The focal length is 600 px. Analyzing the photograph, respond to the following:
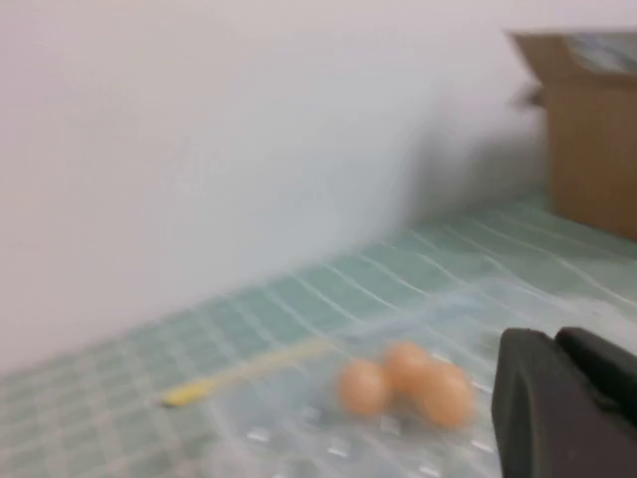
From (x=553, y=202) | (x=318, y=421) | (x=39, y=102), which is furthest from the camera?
(x=553, y=202)

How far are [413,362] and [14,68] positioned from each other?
0.46m

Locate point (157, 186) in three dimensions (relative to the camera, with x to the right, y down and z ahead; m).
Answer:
(-0.182, -0.065, 0.679)

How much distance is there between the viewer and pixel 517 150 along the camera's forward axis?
891 millimetres

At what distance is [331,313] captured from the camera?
664 millimetres

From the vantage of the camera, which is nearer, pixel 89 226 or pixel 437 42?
pixel 89 226

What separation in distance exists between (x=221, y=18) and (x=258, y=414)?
1.355ft

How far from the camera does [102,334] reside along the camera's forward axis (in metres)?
0.71

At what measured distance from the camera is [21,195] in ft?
2.04

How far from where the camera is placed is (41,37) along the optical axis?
58.5 cm

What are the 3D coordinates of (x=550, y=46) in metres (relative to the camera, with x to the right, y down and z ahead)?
(0.254, -0.219, 0.673)

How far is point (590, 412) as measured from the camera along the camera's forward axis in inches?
3.31

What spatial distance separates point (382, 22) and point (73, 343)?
1.720ft

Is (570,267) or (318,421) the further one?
(570,267)

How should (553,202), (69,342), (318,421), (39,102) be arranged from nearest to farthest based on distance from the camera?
1. (318,421)
2. (39,102)
3. (69,342)
4. (553,202)

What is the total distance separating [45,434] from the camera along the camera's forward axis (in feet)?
1.83

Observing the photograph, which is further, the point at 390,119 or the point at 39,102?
the point at 390,119

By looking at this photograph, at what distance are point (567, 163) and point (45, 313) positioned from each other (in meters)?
0.64

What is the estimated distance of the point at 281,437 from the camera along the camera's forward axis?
489 millimetres

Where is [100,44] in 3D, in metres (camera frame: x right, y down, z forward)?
(-0.220, -0.200, 0.609)

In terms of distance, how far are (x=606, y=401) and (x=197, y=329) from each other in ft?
2.08

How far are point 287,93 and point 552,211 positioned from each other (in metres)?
0.38

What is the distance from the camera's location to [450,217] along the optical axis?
2.851 feet
